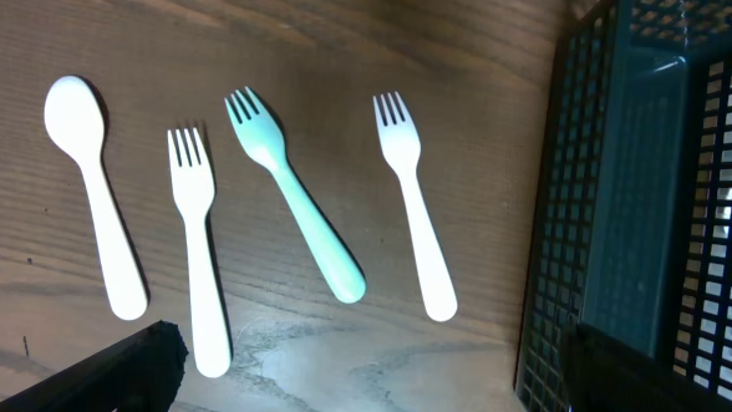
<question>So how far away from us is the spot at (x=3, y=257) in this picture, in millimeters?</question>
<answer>approximately 256 millimeters</answer>
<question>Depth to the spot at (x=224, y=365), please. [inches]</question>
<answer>approximately 10.5 inches</answer>
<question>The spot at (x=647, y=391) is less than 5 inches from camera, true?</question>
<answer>yes</answer>
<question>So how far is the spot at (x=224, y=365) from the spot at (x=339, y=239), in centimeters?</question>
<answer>approximately 11.1 centimeters</answer>
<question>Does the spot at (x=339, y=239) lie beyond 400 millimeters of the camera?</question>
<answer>no</answer>
